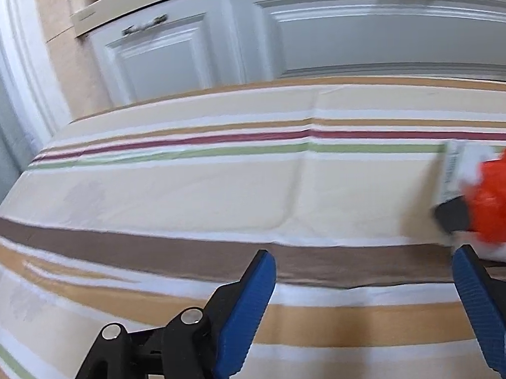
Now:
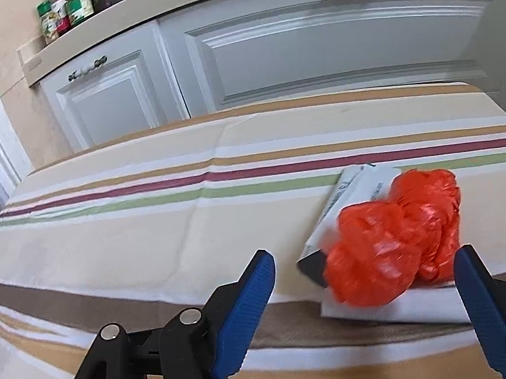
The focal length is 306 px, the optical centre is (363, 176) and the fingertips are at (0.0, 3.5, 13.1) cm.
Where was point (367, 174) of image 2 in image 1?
[471, 146]
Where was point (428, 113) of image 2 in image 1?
[504, 106]
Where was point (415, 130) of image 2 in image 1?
[497, 118]
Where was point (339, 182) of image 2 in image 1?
[447, 150]
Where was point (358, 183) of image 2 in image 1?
[464, 153]
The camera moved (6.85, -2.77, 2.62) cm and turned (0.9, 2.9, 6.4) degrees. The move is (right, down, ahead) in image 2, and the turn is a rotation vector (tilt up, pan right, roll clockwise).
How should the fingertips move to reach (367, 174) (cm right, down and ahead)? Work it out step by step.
In image 1: (471, 146)
Lens distortion: small
Without the rotation = (471, 146) rotated by (-0.9, -2.9, -6.4) degrees = (450, 140)
Disparity in x = 450 − 367 = 83 px
Pixels from centre = 450 − 363 = 87 px
Depth = (focal length × move right − pixels from centre × move ahead) ÷ disparity = (306 × 6.85 − 87 × 2.62) ÷ 83 = (2096.1 − 227.94) ÷ 83 = 1868.16 ÷ 83 = 22.5 cm
Right of the camera = (x − centre x) × depth ÷ focal length = (367 − 363) × 22.5 ÷ 306 = 0.3 cm
Down from the camera = (y − centre y) × depth ÷ focal length = (174 − 176) × 22.5 ÷ 306 = -0.1 cm
From the fingertips = (right, down, depth) − fingertips = (0.3, -0.1, 22.5) − (0.0, 3.5, 13.1) = (0.3, -3.6, 9.4) cm
Would closing now pinch that exact spot? no
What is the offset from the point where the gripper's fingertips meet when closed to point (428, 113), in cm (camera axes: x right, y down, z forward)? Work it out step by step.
In image 1: (504, 106)
Lens distortion: too large to triangulate
Estimated depth ≈ 29.2 cm
Right of the camera ≈ 6.4 cm
Down from the camera ≈ -6.2 cm
From the fingertips = (right, down, depth) − fingertips = (6.4, -6.2, 29.2) − (0.0, 3.5, 13.1) = (6.4, -9.7, 16.1) cm
Would closing now pinch that exact spot? no
